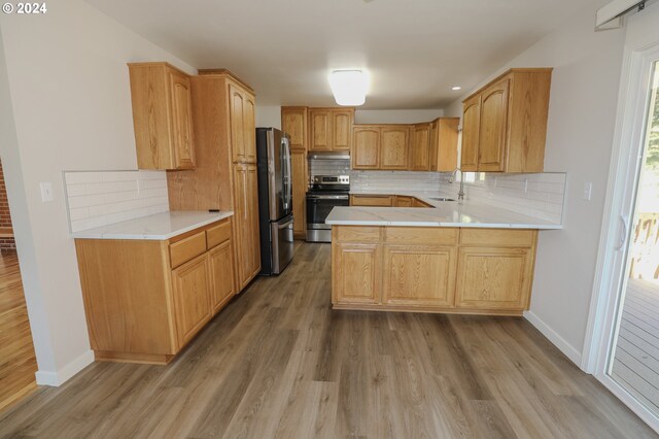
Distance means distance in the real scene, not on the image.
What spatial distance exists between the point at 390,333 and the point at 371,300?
0.40m

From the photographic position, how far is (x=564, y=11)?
2.14m

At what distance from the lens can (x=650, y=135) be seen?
1713mm

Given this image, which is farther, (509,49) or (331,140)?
(331,140)

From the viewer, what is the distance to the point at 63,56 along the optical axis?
6.22 ft

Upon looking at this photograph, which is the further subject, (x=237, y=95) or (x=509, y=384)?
(x=237, y=95)

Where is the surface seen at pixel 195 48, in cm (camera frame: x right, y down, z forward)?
(-125, -158, 281)

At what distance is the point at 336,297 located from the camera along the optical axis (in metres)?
2.84

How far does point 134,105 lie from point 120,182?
643 millimetres

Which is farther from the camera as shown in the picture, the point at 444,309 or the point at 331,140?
the point at 331,140

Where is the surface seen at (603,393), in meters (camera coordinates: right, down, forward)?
(1.64, 1.04, 1.81)

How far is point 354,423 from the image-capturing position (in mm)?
1590

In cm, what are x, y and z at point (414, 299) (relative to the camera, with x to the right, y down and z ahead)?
(78, 73, 277)

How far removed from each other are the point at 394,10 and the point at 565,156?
5.41 feet

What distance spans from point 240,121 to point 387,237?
1.89 m

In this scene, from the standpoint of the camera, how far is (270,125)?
18.1 feet

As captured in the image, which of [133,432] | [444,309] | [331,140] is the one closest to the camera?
[133,432]

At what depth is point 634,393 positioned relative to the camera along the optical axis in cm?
176

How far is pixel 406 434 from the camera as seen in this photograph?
1519mm

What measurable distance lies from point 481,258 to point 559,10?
1897 millimetres

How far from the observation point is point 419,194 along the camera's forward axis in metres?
5.34

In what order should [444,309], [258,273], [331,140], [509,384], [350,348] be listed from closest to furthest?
1. [509,384]
2. [350,348]
3. [444,309]
4. [258,273]
5. [331,140]

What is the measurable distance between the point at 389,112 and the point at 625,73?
422 centimetres
